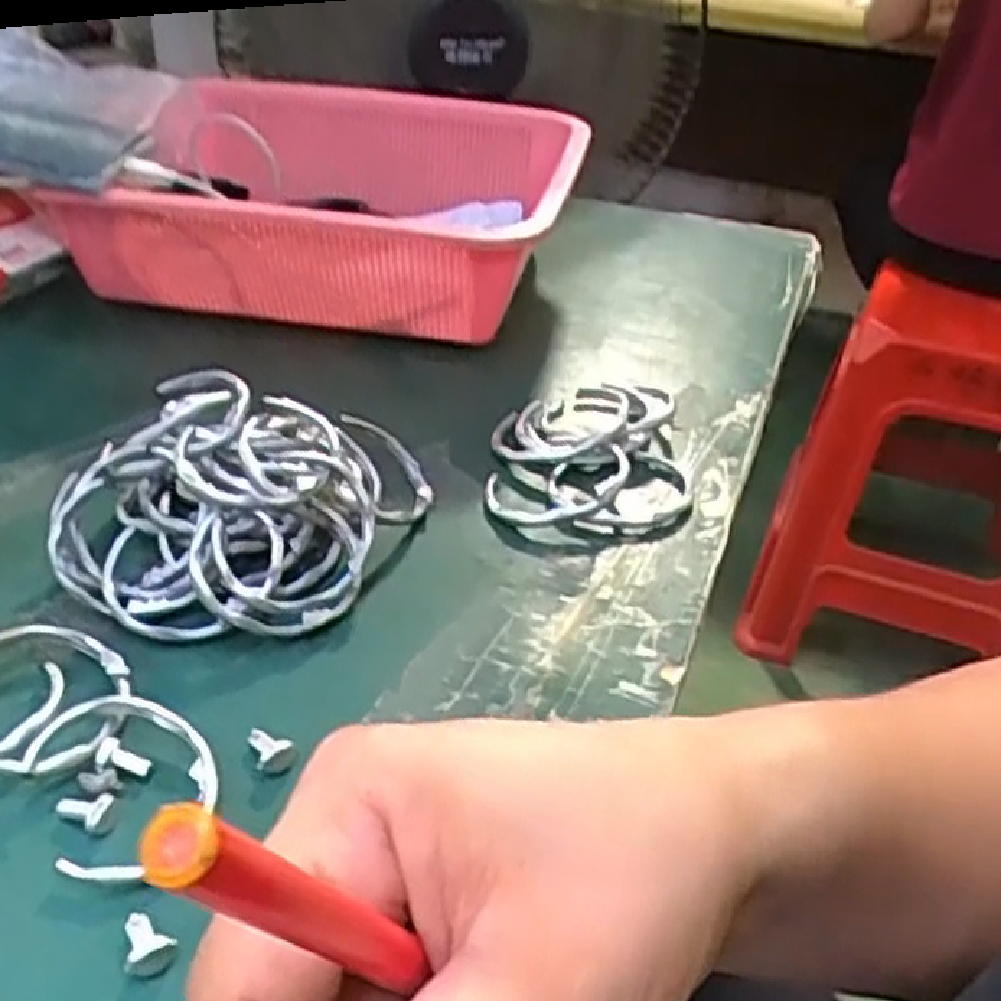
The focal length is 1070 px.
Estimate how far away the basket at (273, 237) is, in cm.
65.2
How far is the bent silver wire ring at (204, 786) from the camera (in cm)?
34.0
